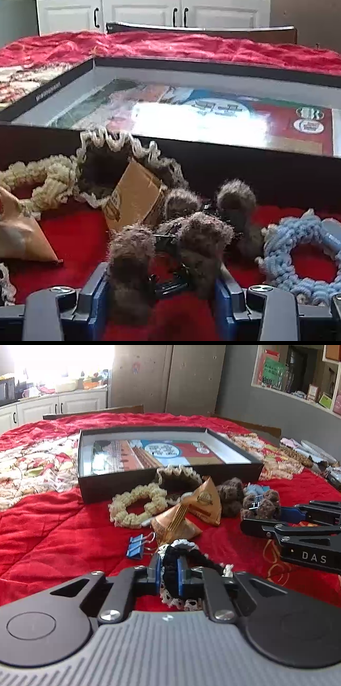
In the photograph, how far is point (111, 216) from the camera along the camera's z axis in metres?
0.218

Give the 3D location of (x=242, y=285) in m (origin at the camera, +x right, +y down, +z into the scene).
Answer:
(0.038, 0.060, 0.195)

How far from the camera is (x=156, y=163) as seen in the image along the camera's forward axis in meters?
0.250

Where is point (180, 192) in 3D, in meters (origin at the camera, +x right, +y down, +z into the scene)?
(0.006, 0.012, 0.208)

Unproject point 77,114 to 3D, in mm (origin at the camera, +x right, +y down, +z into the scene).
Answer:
(-94, -58, 390)

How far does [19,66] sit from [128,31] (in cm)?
38.8

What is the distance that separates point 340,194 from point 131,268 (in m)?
0.175

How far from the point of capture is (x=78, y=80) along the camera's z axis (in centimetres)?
44.1

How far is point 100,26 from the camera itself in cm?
203.1

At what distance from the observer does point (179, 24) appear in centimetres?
188.2

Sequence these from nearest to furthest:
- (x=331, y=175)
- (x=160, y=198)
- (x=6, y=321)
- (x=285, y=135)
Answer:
(x=6, y=321) → (x=160, y=198) → (x=331, y=175) → (x=285, y=135)

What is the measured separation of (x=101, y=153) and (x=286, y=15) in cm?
134.4

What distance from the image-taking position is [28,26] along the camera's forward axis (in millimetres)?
2175

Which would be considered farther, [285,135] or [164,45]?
[164,45]

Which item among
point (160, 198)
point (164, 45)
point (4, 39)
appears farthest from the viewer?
point (4, 39)

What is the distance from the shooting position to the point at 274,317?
0.266 feet

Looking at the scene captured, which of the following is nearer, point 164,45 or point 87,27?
point 164,45

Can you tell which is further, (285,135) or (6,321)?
(285,135)

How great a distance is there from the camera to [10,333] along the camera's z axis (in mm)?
82

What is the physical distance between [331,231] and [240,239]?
5.6cm

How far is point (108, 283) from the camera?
11.7cm

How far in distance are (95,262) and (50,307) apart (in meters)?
0.131

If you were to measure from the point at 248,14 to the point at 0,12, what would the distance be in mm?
1376
